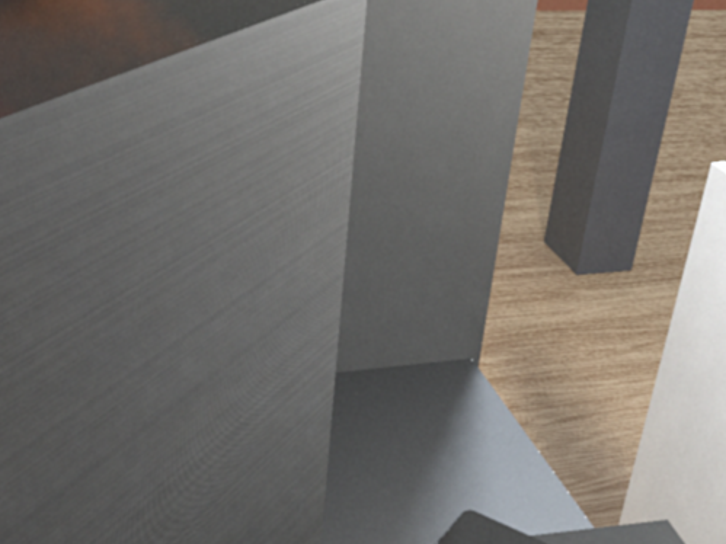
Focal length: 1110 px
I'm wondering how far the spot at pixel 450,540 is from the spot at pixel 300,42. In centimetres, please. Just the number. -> 63.6
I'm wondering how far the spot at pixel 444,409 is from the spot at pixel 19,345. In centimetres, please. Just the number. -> 87.9
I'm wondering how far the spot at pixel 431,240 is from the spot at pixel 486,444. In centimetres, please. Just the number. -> 24.2
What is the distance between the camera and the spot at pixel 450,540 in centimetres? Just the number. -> 107.2
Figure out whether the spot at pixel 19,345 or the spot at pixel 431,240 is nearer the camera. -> spot at pixel 19,345
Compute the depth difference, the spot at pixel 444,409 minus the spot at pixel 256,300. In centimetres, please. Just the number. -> 66.8
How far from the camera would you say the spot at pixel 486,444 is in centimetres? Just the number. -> 123.0
